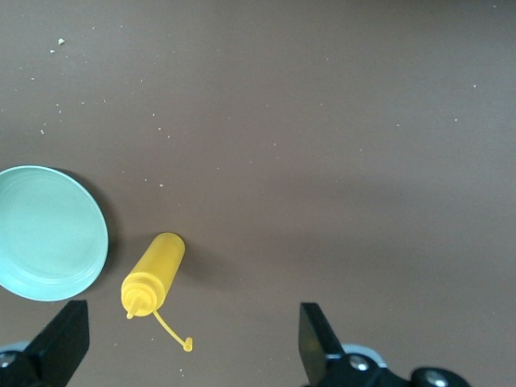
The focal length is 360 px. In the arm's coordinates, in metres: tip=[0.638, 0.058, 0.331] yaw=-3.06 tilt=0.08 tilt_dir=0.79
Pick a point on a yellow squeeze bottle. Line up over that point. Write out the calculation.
Yellow squeeze bottle: pixel (146, 287)
Spot straight below the gripper: (226, 182)
Gap right in the picture ≈ -0.079 m
Gap up in the picture ≈ -0.086 m
Picture right, in the arm's axes = (cos(yaw), sin(yaw)) = (cos(-3.06), sin(-3.06)) = (-0.997, -0.082)
Picture up, in the arm's axes = (-sin(yaw), cos(yaw)) = (0.082, -0.997)
Move = gap right × picture right + gap up × picture up = -0.079 × (-0.997, -0.082) + (-0.086) × (0.082, -0.997) = (0.072, 0.092) m
Target = tip + move = (0.638, 0.058) + (0.072, 0.092) = (0.710, 0.150) m
Length of the move = √(0.072² + 0.092²) = 0.117 m
Already lined up (within 0.02 m)? 0.117 ≥ 0.02, so no
